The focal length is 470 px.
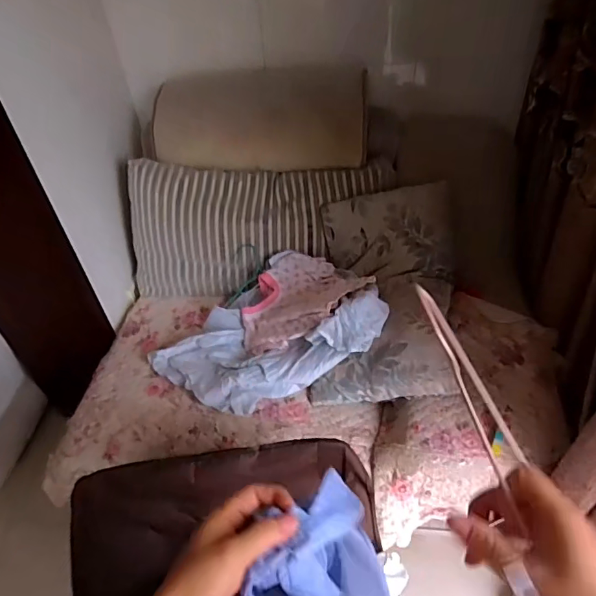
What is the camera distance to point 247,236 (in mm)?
1316

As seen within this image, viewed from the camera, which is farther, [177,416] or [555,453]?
[177,416]

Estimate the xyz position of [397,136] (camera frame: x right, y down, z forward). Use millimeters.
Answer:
(299, -486, 1412)

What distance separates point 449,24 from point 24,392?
1921mm

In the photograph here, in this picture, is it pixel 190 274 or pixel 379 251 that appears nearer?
pixel 379 251

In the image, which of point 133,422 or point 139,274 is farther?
point 139,274

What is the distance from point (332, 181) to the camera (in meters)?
1.294

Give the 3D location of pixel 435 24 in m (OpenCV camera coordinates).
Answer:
(0.531, -1.059, 1.821)

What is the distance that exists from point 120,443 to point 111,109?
1034mm

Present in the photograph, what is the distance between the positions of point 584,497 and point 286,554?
25.84 inches

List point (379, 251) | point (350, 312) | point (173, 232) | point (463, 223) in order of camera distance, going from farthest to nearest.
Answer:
point (463, 223) > point (173, 232) > point (379, 251) > point (350, 312)

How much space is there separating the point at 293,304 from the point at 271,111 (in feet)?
1.954

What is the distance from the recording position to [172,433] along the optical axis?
1063 mm

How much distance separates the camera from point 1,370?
1336 millimetres

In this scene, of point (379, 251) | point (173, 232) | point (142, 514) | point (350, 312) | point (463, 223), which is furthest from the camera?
point (463, 223)

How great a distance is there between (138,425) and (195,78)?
100.1 cm

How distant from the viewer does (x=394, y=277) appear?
117.1cm

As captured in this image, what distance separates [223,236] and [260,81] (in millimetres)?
491

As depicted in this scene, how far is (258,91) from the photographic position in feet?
4.611

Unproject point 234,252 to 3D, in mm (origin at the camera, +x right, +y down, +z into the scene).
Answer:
(-182, -130, 1336)

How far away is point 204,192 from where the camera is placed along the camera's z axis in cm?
130.1

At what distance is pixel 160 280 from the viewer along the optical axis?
4.643 ft

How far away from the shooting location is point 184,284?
4.587ft
